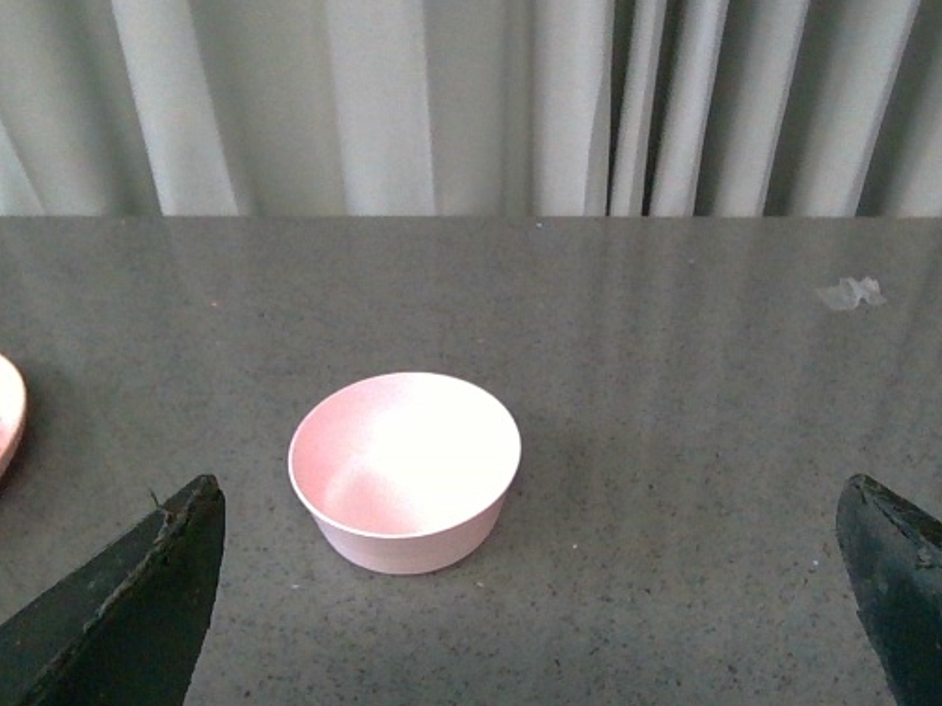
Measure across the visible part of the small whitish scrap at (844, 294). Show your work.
Physical size ≈ 5.2 cm
Endpoints: (818, 294), (881, 294)
Size in the image = 881 - 818 = 63 px
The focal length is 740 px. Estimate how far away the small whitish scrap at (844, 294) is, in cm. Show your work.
Distance = focal length * physical size / size in the image = 740 * 5.2 / 63 = 61.1 cm
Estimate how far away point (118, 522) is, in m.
0.397
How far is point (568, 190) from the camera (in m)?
0.696
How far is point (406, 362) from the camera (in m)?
0.521
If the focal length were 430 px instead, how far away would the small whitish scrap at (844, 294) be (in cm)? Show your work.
Distance = focal length * physical size / size in the image = 430 * 5.2 / 63 = 35.5 cm
